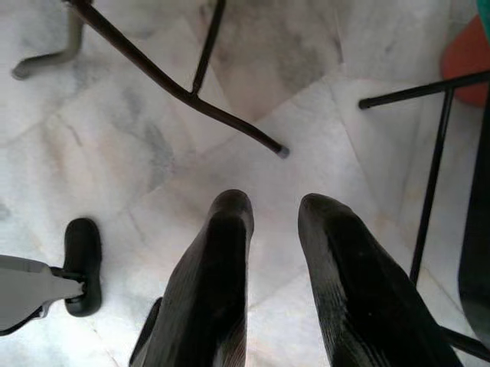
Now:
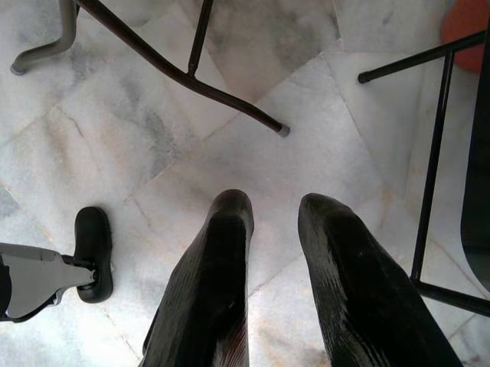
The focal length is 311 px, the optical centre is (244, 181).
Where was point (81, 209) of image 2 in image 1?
[72, 221]
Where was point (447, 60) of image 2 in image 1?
[447, 93]
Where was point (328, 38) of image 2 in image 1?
[331, 62]
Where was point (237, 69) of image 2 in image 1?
[240, 87]
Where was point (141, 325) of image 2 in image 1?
[128, 341]
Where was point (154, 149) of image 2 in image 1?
[152, 163]
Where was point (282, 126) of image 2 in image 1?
[282, 147]
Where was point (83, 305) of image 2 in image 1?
[69, 318]
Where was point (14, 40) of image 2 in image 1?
[17, 44]
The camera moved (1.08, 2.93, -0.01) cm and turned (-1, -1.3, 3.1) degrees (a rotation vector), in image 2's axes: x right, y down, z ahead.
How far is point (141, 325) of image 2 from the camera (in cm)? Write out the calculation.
Same point in image 1: (128, 341)
Lens distortion: small
Without the rotation = (128, 341) rotated by (1, 1.3, -3.1) degrees = (145, 339)
Disparity in y = 339 - 325 = 14 px
Pixels from centre = 339 - 181 = 158 px
Depth = (focal length * move down - pixels from centre * move ahead) / disparity = (311 * 2.93 - 158 * (-0.01)) / 14 = (911.23 - (-1.58)) / 14 = 912.81 / 14 = 65.2 cm
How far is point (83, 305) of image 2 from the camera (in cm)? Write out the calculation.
Same point in image 1: (69, 318)
Lens distortion: small
Without the rotation = (69, 318) rotated by (1, 1.3, -3.1) degrees = (87, 319)
Disparity in y = 319 - 305 = 14 px
Pixels from centre = 319 - 181 = 138 px
Depth = (focal length * move down - pixels from centre * move ahead) / disparity = (311 * 2.93 - 138 * (-0.01)) / 14 = (911.23 - (-1.38)) / 14 = 912.61 / 14 = 65.2 cm
